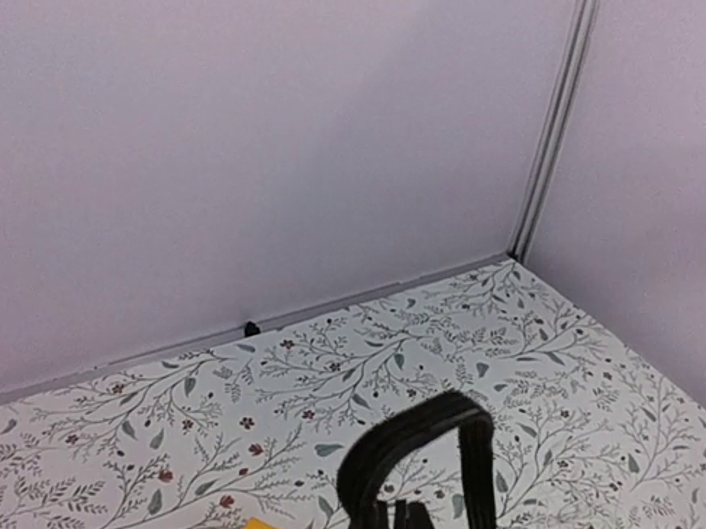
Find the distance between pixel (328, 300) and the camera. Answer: Approximately 778 millimetres
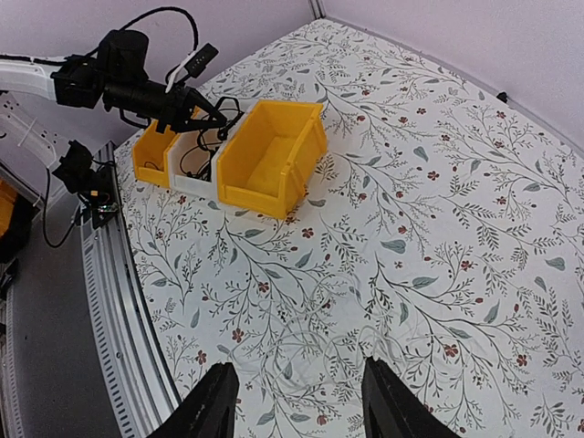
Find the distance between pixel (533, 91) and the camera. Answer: Approximately 403 millimetres
